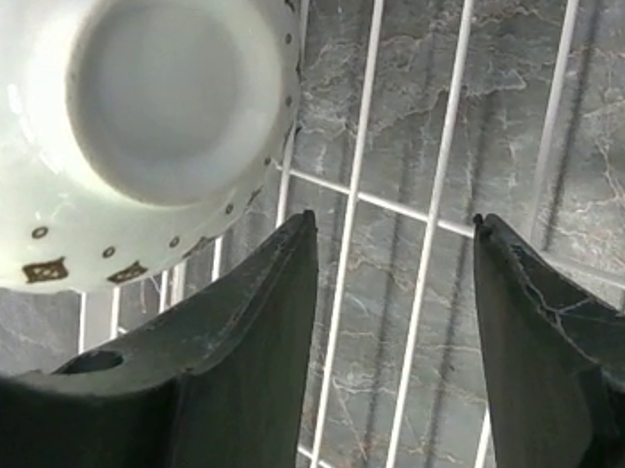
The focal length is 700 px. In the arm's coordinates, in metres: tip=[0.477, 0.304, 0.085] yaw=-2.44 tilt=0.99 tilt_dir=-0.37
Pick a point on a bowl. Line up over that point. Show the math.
Bowl: at (68, 48)
Going straight down, the gripper lands at: (533, 204)
Offset right in the image ≈ -0.027 m
Offset up in the image ≈ 0.037 m
Image right, in the arm's axes = (cos(yaw), sin(yaw)) = (cos(-2.44), sin(-2.44)) = (-0.764, -0.645)
Image up, in the arm's axes = (-sin(yaw), cos(yaw)) = (0.645, -0.764)
Move = offset right · image right + offset up · image up = -0.027 · (-0.764, -0.645) + 0.037 · (0.645, -0.764) = (0.044, -0.011) m
Goal = tip + move = (0.477, 0.304) + (0.044, -0.011) = (0.521, 0.293) m
Length of the move = √(0.044² + (-0.011)²) = 0.045 m
Already lined up (within 0.02 m)? 0.045 ≥ 0.02, so no
